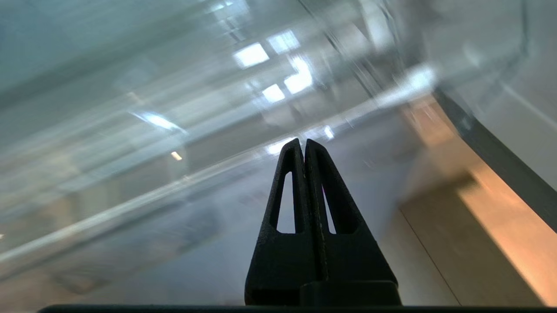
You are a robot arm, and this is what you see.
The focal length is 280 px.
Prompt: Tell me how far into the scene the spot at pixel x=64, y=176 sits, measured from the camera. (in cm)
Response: about 24 centimeters

